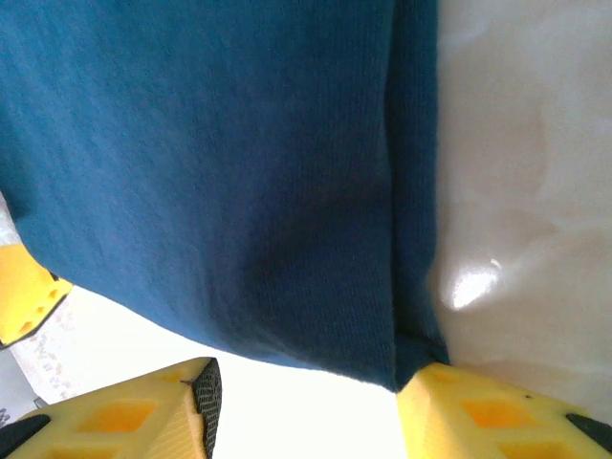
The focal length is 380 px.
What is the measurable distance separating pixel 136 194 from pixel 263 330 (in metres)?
0.065

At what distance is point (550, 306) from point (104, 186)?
0.461 ft

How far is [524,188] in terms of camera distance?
0.063 m

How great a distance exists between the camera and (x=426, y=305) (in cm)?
8.3

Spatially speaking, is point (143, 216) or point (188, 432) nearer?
point (188, 432)

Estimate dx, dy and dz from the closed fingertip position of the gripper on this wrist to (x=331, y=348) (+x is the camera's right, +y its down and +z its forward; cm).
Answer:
(0.6, -0.7, 0.0)

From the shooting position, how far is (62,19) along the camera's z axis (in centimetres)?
11.4

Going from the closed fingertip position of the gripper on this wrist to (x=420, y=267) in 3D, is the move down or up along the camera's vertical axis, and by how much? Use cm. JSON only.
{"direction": "up", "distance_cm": 2.8}

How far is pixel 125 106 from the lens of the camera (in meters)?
0.113

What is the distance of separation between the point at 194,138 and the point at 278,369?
3.27 inches

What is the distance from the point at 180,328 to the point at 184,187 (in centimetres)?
5.7

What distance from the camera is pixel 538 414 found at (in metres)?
0.064

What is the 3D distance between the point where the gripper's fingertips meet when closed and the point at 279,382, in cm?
4.8

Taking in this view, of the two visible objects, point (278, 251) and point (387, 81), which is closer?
point (387, 81)

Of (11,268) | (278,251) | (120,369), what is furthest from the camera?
(120,369)

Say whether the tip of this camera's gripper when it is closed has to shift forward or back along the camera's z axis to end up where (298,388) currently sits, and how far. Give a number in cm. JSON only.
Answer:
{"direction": "forward", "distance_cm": 3.7}

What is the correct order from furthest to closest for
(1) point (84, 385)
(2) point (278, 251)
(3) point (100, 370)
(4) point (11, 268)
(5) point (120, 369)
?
(1) point (84, 385), (3) point (100, 370), (5) point (120, 369), (4) point (11, 268), (2) point (278, 251)

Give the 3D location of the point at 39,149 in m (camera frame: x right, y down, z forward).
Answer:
(-0.113, -0.036, 0.157)

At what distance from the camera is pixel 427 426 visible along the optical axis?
71 millimetres

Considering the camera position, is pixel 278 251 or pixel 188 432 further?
pixel 278 251

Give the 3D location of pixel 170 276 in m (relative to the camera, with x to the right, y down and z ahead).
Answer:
(-0.047, 0.015, 0.130)

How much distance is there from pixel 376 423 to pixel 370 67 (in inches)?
3.90

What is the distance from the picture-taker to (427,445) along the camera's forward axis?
0.072m

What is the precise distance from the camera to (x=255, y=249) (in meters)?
0.097

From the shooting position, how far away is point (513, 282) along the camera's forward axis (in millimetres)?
71

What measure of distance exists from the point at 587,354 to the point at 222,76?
94 millimetres

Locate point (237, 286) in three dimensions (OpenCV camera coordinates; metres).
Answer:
(-0.019, 0.015, 0.104)
